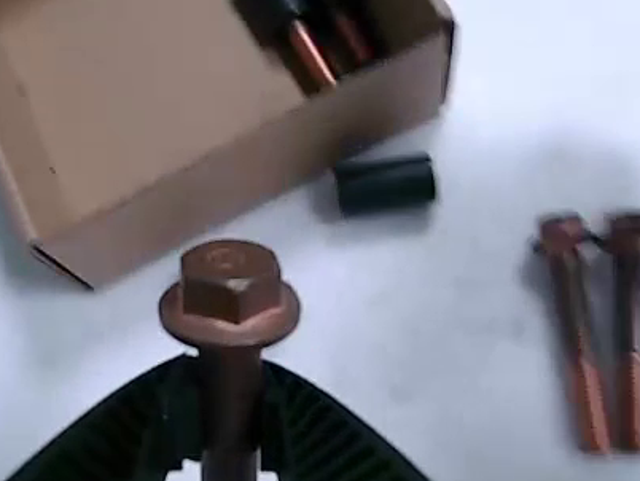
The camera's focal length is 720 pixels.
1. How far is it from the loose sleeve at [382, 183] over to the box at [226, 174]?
~5.7 centimeters
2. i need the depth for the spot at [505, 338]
Roughly 25.4 centimeters from the viewpoint.
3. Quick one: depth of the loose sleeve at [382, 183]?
26.8 centimeters or so.
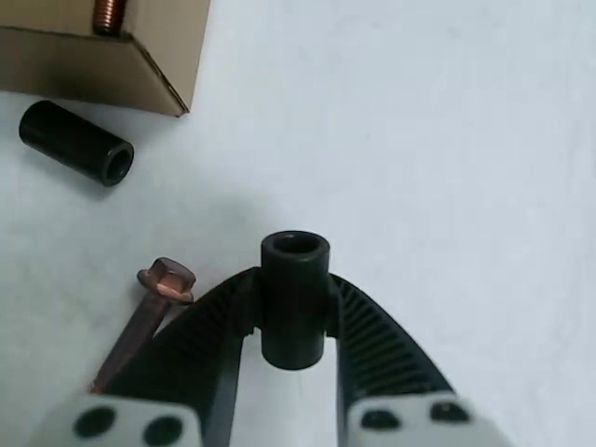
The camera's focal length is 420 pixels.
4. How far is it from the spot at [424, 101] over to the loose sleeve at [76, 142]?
~13.2 centimeters
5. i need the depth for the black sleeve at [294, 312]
Roughly 12.5 centimeters from the viewpoint.
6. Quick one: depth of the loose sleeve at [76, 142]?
14.9 centimeters or so.
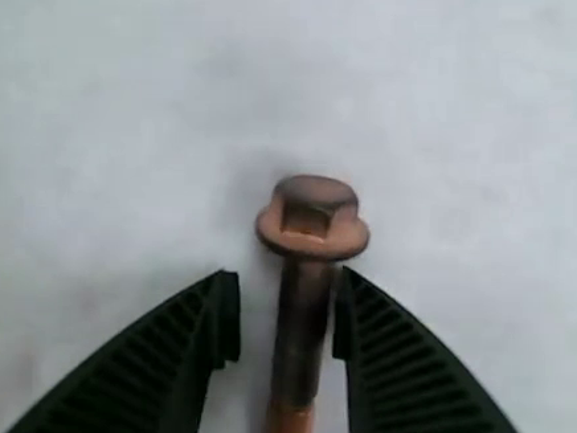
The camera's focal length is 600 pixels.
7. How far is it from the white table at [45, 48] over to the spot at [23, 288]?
~5.0 centimeters
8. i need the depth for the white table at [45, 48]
Roughly 11.0 centimeters from the viewpoint.
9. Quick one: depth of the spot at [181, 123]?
11.5 centimeters or so.
